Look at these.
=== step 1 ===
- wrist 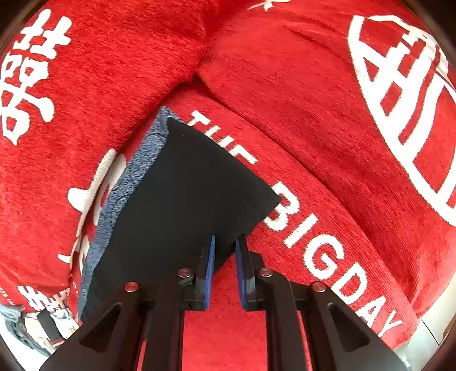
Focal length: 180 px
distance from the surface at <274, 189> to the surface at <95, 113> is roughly 9 in
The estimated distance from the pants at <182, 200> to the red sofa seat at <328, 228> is 5 in.
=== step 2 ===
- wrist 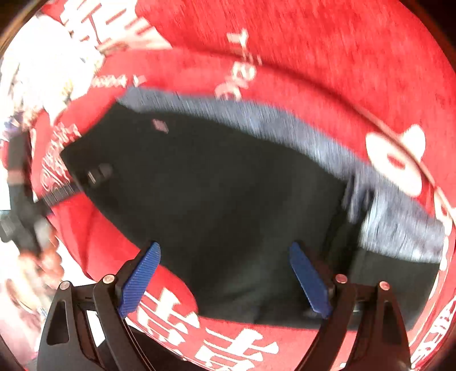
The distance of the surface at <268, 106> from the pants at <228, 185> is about 4 in.
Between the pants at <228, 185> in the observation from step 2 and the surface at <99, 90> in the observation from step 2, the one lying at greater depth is the surface at <99, 90> in the observation from step 2.
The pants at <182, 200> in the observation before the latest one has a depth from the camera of 6 in.
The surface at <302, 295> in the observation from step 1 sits 3 in from the camera.
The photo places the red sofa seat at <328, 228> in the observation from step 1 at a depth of 5 in.
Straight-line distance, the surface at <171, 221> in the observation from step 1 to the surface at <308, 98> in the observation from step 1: 7 in.
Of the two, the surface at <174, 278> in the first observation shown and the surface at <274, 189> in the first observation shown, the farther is the surface at <274, 189> in the first observation shown.
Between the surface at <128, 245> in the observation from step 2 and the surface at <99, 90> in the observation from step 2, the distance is 12 in.
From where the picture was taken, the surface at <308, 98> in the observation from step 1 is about 5 in away.
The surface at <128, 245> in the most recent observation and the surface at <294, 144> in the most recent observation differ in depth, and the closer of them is the surface at <294, 144> in the most recent observation.
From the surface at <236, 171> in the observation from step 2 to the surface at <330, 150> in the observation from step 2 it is 4 in.
